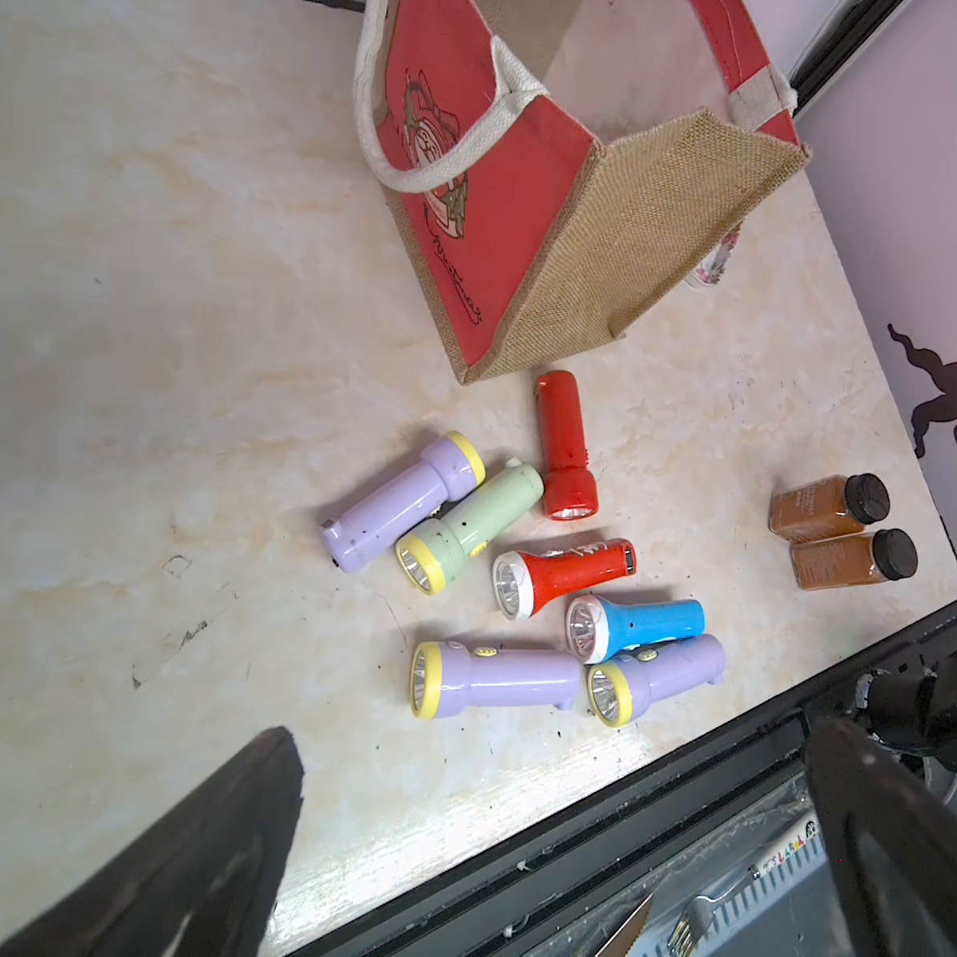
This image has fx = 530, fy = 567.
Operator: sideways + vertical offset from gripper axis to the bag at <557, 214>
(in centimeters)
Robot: 0.4 centimeters right, 6.8 centimeters up
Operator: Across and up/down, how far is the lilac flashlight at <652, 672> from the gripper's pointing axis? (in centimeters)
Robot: 8.1 centimeters right, 24.2 centimeters down
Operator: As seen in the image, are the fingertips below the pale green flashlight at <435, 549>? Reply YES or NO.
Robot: YES
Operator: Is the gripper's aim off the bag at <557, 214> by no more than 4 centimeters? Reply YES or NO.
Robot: NO
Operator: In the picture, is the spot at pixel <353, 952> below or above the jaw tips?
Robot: below
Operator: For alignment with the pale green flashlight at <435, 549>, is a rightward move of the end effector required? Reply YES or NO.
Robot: NO
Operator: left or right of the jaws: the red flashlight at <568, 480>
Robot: right
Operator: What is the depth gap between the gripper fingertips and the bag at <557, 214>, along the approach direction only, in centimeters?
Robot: 26.7 centimeters
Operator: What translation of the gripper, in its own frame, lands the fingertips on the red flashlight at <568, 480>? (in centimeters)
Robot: 1.5 centimeters right, 12.2 centimeters down, 32.0 centimeters forward
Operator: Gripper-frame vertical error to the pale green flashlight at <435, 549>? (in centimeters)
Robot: 13.0 centimeters down
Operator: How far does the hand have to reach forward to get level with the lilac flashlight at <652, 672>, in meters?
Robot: 0.244 meters
